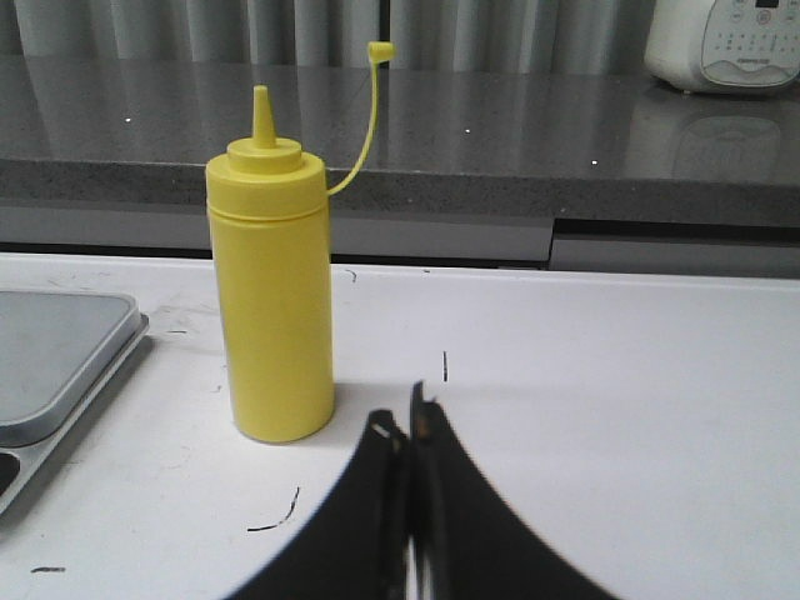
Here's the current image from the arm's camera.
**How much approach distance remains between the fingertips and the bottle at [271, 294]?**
20.4 centimetres along the approach axis.

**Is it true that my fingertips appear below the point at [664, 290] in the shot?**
Yes.

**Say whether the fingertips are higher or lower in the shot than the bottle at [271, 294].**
The fingertips are lower in the shot.

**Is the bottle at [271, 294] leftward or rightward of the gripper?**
Left, as far as I can tell.

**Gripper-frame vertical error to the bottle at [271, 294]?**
It's 4.8 centimetres down.

